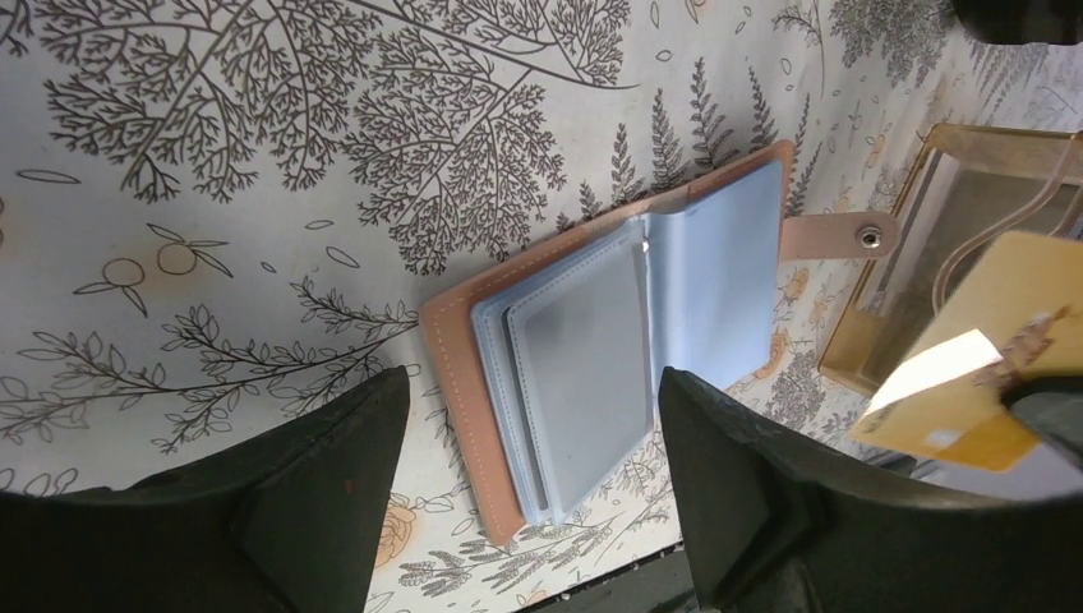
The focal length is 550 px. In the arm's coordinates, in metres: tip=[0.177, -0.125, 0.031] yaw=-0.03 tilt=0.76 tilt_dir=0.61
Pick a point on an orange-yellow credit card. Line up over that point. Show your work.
Orange-yellow credit card: pixel (1001, 337)
Spot straight below the gripper: (517, 367)
Offset right in the picture ≈ 0.112 m
Offset up in the picture ≈ 0.008 m
Picture right, in the arm's axes = (cos(yaw), sin(yaw)) = (cos(-0.03), sin(-0.03)) = (1.000, -0.030)
Picture up, in the arm's axes = (-sin(yaw), cos(yaw)) = (0.030, 1.000)
Move = offset right * picture right + offset up * picture up = 0.112 * (1.000, -0.030) + 0.008 * (0.030, 1.000) = (0.112, 0.005) m
New position = tip + move = (0.177, -0.125) + (0.112, 0.005) = (0.289, -0.120) m
Distance to move = sqrt(0.112^2 + 0.005^2) = 0.112 m
Lined up before the move (within 0.02 m)? 0.112 >= 0.02, so no
